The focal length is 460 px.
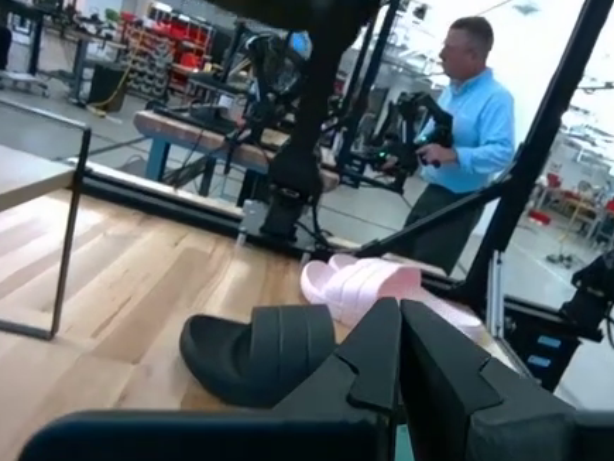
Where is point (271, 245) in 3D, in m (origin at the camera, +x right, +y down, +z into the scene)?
(-0.057, 0.025, 0.784)

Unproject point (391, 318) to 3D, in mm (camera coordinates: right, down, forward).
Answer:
(17, 18, 90)

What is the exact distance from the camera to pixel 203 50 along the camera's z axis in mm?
4017

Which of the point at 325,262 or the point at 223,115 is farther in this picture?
the point at 223,115

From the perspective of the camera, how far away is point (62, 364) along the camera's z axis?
391 mm

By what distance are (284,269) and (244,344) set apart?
275 millimetres

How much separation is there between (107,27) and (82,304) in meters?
4.440

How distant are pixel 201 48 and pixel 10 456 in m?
4.145

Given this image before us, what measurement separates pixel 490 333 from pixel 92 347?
58.3 centimetres

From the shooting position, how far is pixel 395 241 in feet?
2.696

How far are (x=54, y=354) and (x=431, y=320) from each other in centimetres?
39.6

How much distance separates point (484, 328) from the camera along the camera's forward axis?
729 mm

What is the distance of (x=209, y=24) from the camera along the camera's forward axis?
13.079 ft

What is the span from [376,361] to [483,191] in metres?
0.762

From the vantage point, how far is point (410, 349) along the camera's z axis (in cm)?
8.5

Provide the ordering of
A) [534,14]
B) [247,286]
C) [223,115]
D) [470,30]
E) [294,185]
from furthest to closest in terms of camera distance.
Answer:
[534,14] > [223,115] > [470,30] > [294,185] > [247,286]

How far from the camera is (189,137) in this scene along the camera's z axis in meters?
1.803

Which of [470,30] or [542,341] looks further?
[470,30]

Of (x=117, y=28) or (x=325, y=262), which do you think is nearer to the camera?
(x=325, y=262)

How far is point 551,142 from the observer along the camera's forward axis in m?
0.720

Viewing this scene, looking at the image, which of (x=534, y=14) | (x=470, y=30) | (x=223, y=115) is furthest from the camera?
(x=534, y=14)

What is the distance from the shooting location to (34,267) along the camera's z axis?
51.8 centimetres

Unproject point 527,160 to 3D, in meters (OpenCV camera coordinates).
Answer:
(0.375, -0.120, 0.741)
